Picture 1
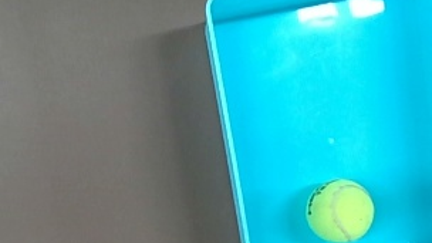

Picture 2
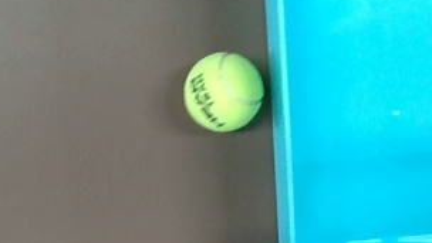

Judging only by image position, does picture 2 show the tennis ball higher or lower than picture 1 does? Higher
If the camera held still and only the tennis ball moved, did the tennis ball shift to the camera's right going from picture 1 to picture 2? No
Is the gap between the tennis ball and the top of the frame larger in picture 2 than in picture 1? No
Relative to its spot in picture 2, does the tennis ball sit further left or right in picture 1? Right
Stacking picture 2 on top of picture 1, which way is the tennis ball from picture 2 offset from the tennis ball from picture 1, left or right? Left
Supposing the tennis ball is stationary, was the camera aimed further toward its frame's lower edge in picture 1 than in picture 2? No
